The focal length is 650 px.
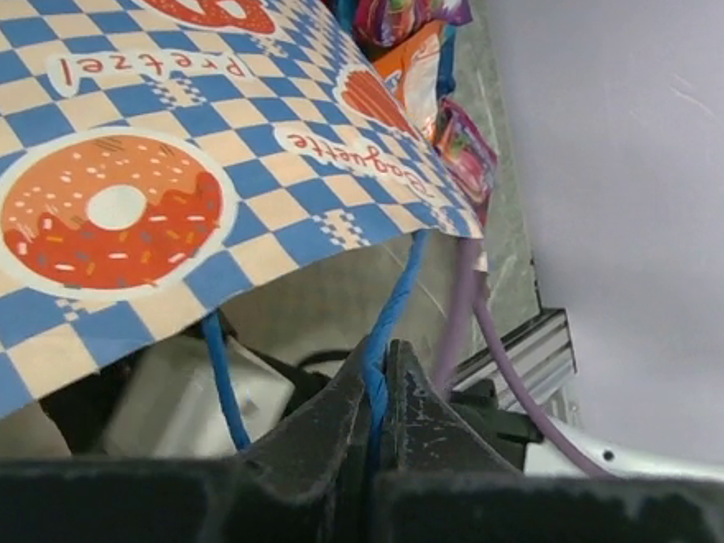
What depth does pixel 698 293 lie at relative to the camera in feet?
2.38

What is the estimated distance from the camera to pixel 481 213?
2.265ft

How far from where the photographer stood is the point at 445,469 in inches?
3.03

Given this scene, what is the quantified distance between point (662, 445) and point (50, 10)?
85.7 cm

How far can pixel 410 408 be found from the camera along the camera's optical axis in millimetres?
99

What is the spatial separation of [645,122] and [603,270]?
193 millimetres

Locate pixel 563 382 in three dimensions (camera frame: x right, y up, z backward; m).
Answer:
(0.274, -0.151, -0.854)

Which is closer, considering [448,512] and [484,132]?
[448,512]

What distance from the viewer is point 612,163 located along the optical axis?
0.75 m

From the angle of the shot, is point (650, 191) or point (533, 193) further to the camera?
point (533, 193)

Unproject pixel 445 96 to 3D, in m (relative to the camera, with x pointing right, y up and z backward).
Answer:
(0.085, 0.179, -0.654)

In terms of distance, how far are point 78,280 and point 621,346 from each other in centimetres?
80.1

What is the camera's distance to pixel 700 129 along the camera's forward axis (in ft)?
2.21

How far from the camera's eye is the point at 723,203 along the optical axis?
67.8 cm

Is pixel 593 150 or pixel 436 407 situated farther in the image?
pixel 593 150

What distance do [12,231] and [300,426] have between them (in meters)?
0.07

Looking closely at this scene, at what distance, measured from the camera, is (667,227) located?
0.73 metres

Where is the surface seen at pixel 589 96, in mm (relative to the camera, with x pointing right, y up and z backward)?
(271, 209, -746)

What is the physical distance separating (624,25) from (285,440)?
0.74 m

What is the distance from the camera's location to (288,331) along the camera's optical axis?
53.0 centimetres

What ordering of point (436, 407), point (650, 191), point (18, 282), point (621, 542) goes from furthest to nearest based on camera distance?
point (650, 191) → point (18, 282) → point (436, 407) → point (621, 542)

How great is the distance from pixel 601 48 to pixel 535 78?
0.09 metres

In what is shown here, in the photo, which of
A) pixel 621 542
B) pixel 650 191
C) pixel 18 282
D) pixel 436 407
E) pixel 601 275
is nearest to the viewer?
pixel 621 542
